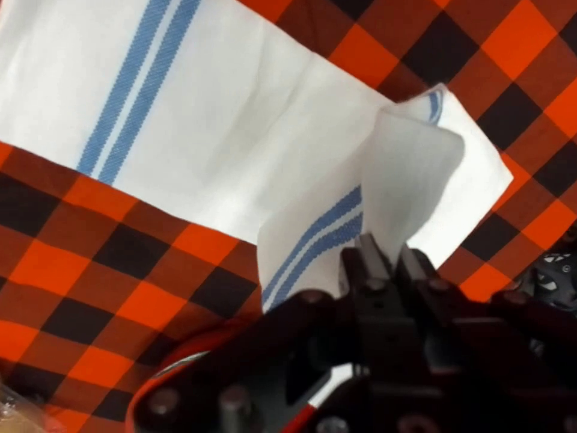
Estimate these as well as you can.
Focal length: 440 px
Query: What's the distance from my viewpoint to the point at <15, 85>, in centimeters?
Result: 25.5 cm
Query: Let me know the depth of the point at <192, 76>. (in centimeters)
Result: 27.1 cm
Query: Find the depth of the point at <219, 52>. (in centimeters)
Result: 26.6 cm
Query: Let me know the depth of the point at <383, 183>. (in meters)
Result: 0.168 m
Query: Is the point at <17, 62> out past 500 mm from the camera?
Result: nope
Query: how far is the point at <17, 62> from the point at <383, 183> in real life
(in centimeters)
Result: 21.7 cm
